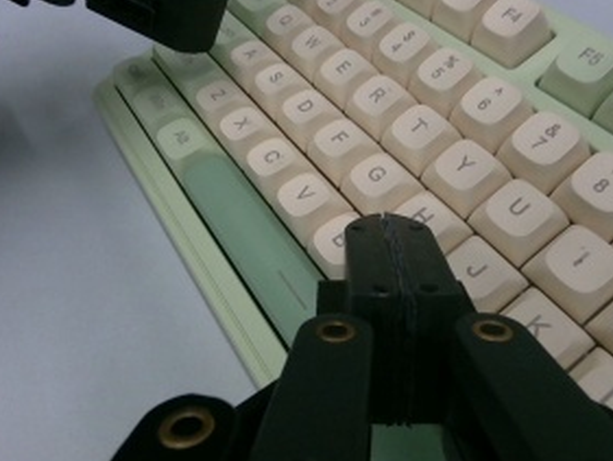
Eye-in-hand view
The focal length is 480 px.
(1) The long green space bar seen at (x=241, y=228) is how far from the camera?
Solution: Around 13.7 cm
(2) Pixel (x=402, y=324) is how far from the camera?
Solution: Around 7.0 cm
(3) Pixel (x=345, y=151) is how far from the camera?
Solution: Around 13.8 cm
